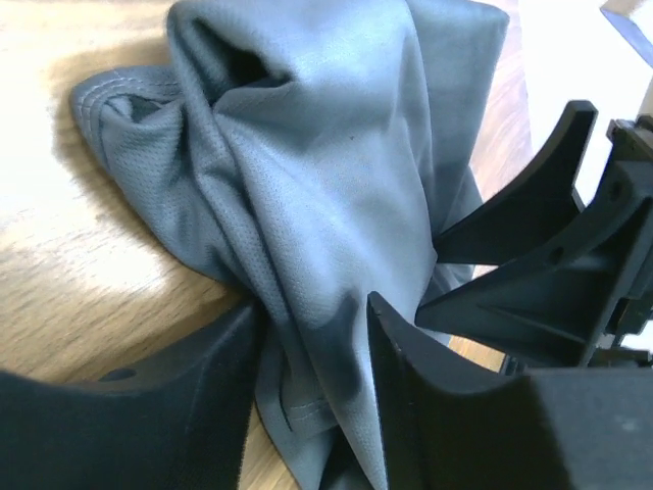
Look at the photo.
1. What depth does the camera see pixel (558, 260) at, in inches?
Pixel (558, 260) sits about 6.5 inches away.
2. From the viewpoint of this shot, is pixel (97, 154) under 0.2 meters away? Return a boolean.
True
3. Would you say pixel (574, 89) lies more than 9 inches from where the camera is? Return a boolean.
True
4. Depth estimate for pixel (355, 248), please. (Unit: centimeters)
It's about 15.6 centimeters away.
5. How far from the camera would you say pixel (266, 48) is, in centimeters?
10.2 centimeters.
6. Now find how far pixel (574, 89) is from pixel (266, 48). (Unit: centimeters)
~64.6 centimeters
